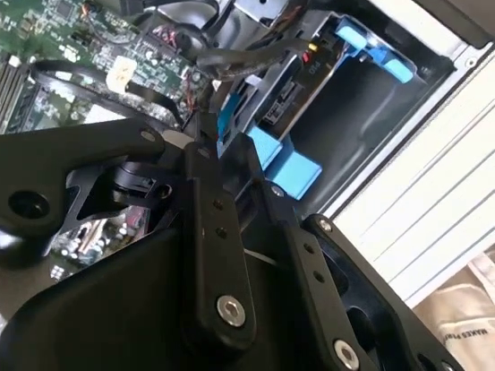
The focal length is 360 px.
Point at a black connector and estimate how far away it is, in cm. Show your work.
Position in the image: (130, 5)
Edges: (120, 6), (144, 6)
Apparent span = 144 - 120 = 24 px
True span ~ 1.9 cm
Distance from the camera = focal length * true span / apparent span = 360 * 1.9 / 24 = 28.5 cm
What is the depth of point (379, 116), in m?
0.225
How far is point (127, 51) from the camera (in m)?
0.323
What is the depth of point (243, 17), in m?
0.317
